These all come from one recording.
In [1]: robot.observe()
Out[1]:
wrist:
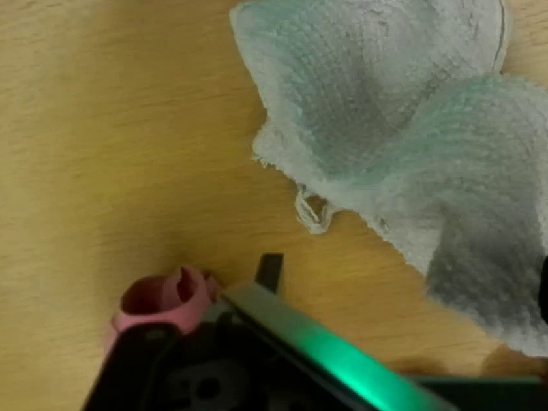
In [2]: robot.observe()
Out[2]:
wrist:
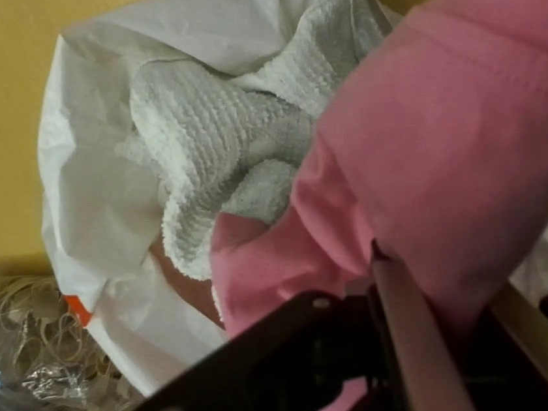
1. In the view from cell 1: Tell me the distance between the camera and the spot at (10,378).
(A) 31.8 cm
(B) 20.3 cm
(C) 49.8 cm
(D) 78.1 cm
(A) 31.8 cm
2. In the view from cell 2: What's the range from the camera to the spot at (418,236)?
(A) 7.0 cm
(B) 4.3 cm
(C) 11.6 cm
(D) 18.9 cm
(C) 11.6 cm
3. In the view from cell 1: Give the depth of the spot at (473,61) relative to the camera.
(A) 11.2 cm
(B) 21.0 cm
(B) 21.0 cm
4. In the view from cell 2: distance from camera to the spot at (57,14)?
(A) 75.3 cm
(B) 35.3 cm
(B) 35.3 cm
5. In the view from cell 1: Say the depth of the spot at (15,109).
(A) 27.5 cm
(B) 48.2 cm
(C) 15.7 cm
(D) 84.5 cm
(A) 27.5 cm
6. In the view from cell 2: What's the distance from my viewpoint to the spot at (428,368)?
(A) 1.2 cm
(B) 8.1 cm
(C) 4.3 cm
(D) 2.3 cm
(B) 8.1 cm
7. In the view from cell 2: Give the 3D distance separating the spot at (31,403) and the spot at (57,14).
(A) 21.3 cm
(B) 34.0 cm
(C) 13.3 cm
(B) 34.0 cm
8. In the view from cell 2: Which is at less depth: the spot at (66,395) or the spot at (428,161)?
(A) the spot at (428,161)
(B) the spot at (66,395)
(A) the spot at (428,161)
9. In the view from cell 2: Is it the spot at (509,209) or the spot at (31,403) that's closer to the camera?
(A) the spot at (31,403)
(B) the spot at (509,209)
(B) the spot at (509,209)
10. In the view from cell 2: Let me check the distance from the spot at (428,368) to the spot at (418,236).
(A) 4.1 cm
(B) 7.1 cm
(A) 4.1 cm
